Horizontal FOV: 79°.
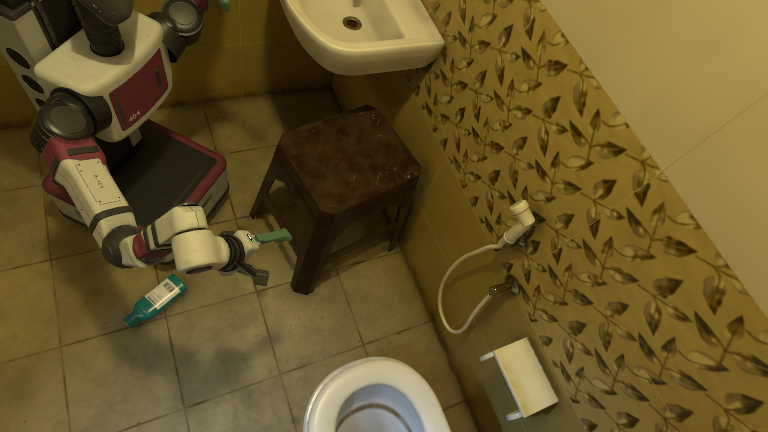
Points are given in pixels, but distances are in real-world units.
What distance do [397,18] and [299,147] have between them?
18.13 inches

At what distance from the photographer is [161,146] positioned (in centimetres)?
156.5

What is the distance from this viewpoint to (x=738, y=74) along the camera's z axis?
25.56 inches

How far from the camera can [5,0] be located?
2.964 ft

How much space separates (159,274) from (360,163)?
0.808 meters

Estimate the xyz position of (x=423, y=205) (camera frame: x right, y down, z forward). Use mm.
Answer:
(137, -36, 1612)

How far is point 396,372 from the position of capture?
1.216 m

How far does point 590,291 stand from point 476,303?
48.1 cm

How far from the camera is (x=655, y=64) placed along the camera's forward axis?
75.4cm

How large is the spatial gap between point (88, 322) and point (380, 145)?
1084 millimetres

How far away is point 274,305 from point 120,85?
880 mm

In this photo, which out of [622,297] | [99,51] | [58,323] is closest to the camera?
[622,297]

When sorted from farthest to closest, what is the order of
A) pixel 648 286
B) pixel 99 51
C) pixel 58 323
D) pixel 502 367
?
pixel 58 323
pixel 502 367
pixel 99 51
pixel 648 286

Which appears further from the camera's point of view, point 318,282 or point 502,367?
point 318,282

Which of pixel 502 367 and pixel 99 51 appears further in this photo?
pixel 502 367

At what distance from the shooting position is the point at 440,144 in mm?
1418

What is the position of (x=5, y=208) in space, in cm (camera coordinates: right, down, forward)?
(-128.7, -2.5, 158.6)

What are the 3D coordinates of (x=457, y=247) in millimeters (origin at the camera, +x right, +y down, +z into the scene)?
(231, 99, 1465)

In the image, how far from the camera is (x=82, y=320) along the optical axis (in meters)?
1.480

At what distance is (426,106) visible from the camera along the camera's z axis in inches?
56.80

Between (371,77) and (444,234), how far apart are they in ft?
2.226

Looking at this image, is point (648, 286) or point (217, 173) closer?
point (648, 286)

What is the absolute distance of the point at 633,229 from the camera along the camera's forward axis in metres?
0.862
